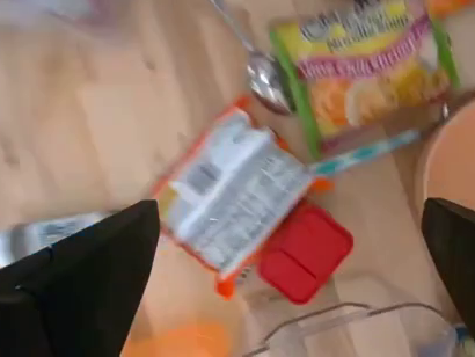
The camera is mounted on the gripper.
<question>Does the width of the red lid exceed 0.1 m?</question>
<answer>Nope.</answer>
<question>Which 3D move takes the red lid at pixel (x=308, y=247) to the spoon at pixel (x=267, y=79), stated as camera left/right, up/down and forward/back distances?</question>
<answer>0.030 m left, 0.136 m up and 0.070 m forward.</answer>
